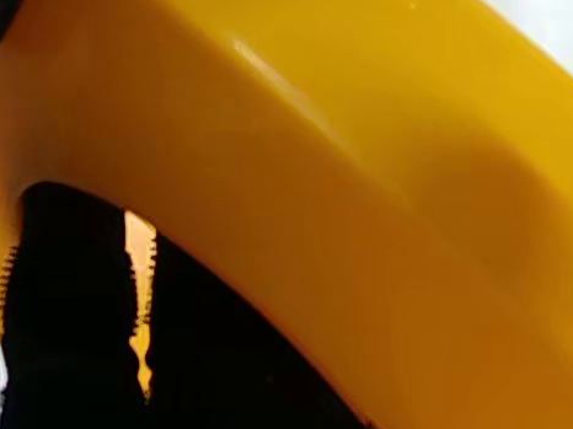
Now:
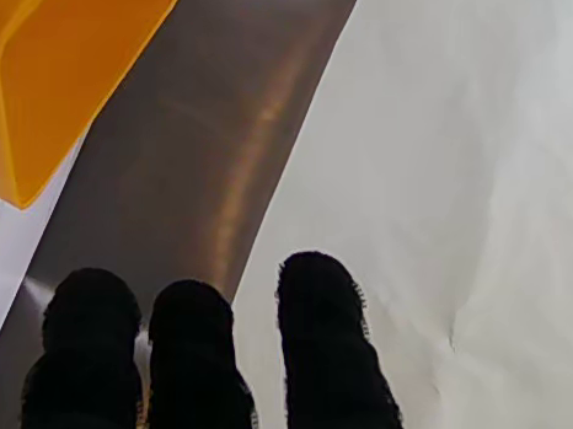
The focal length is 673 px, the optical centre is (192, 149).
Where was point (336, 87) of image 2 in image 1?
hidden
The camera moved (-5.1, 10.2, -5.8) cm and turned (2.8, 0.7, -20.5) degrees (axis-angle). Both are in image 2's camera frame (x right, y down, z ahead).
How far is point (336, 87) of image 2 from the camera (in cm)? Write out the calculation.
In image 1: hidden, so can't triangulate
Estimated depth ≈ 64.3 cm
